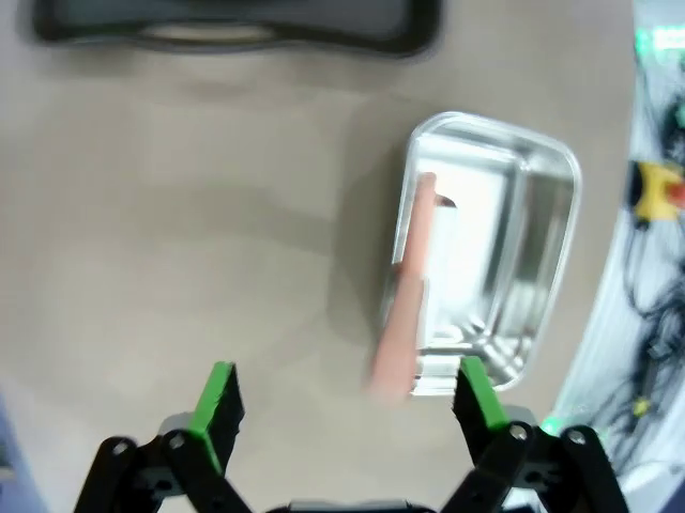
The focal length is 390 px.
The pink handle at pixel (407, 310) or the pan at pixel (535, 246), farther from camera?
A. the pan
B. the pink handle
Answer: A. the pan
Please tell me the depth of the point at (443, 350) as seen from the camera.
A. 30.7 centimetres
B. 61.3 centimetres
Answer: A. 30.7 centimetres
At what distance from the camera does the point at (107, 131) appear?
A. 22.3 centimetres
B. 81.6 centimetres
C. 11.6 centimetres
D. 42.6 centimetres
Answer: A. 22.3 centimetres
